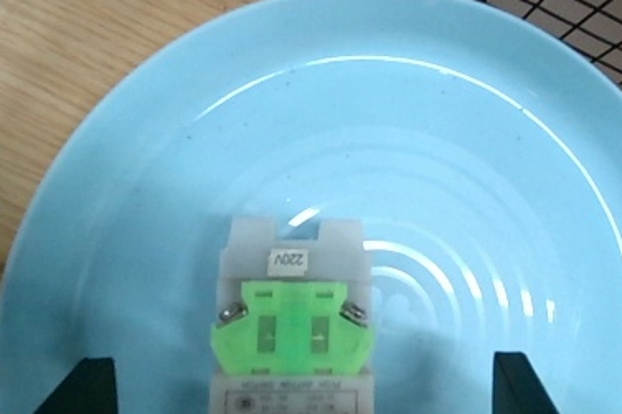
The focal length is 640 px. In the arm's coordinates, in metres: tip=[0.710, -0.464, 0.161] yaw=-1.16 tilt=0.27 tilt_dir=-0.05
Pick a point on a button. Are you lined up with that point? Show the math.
Button: at (291, 345)
Spot straight below the gripper: (308, 369)
Gap right in the image ~ -0.005 m
Gap up in the image ~ 0.010 m
Image right, in the arm's axes = (cos(yaw), sin(yaw)) = (cos(-1.16), sin(-1.16)) = (0.399, -0.917)
Image up, in the arm's axes = (-sin(yaw), cos(yaw)) = (0.917, 0.399)
Move = gap right * image right + gap up * image up = -0.005 * (0.399, -0.917) + 0.010 * (0.917, 0.399) = (0.007, 0.009) m
Target = tip + move = (0.710, -0.464) + (0.007, 0.009) = (0.717, -0.455) m
Length of the move = sqrt(0.007**2 + 0.009**2) = 0.011 m
Lined up (within 0.02 m)? 0.011 < 0.02, so yes
